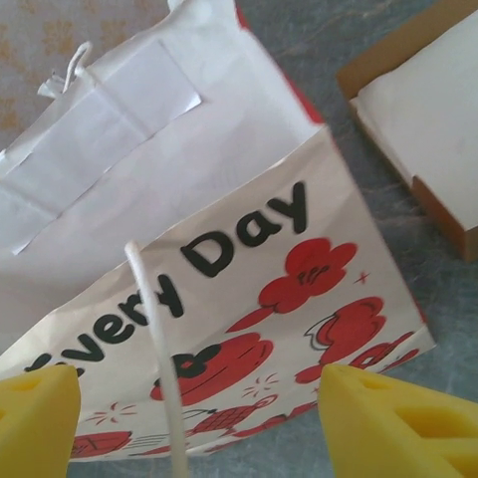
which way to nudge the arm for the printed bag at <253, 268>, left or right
Right

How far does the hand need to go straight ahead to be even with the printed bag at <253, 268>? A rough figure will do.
0.04 m

